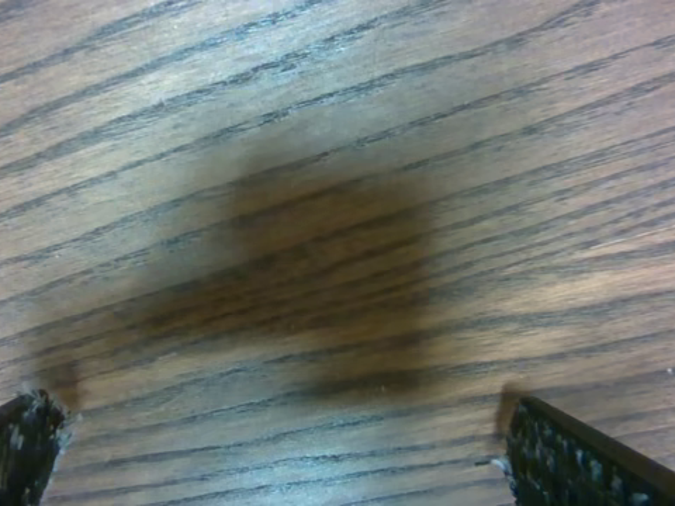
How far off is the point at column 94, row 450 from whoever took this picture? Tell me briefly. Estimated at 10.1 centimetres.
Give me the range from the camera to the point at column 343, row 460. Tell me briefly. 10.6 centimetres from the camera.
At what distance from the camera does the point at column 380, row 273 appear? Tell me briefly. 9.9 centimetres from the camera.
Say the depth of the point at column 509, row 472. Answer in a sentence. The camera is 10.9 centimetres from the point at column 509, row 472.
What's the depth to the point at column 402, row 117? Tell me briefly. Around 9.5 centimetres.
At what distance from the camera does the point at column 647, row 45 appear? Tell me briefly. Around 9.6 centimetres.
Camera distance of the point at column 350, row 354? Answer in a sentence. The point at column 350, row 354 sits about 10.2 centimetres away.
